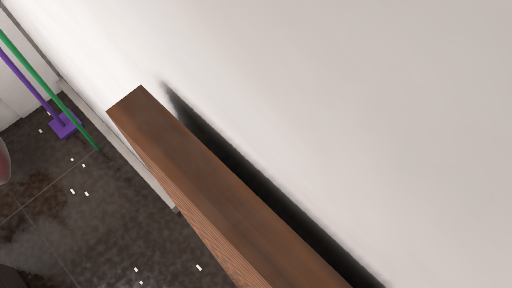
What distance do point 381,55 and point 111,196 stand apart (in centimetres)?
302.2

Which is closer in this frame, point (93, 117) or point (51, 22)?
point (51, 22)

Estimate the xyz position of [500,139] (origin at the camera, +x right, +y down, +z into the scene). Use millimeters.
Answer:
(117, -2, 195)

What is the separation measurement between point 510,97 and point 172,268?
9.114 feet

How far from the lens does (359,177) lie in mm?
344

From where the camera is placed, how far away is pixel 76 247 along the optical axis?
2835 millimetres

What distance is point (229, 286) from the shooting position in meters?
2.660

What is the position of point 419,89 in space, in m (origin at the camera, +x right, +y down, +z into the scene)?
(0.086, -0.029, 0.214)

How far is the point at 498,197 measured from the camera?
0.225 metres

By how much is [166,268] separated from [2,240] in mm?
1214

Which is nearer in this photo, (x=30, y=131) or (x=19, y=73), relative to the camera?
(x=19, y=73)

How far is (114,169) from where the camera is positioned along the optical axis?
3.086 m

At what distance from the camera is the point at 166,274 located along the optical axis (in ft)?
8.915

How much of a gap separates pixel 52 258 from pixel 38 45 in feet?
4.902

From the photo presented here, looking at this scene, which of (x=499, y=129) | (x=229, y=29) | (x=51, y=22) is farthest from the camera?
(x=51, y=22)

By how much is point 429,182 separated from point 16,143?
358.9 centimetres

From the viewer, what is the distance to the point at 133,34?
0.598m

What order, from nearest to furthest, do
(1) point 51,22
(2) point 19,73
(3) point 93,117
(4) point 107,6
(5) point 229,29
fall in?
1. (5) point 229,29
2. (4) point 107,6
3. (1) point 51,22
4. (2) point 19,73
5. (3) point 93,117

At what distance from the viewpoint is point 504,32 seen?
0.514 feet

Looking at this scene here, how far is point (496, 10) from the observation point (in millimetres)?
153

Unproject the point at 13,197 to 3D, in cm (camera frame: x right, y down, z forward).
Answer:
(-180.1, 39.7, 303.2)

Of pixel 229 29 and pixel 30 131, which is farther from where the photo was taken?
pixel 30 131

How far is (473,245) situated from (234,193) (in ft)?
1.093
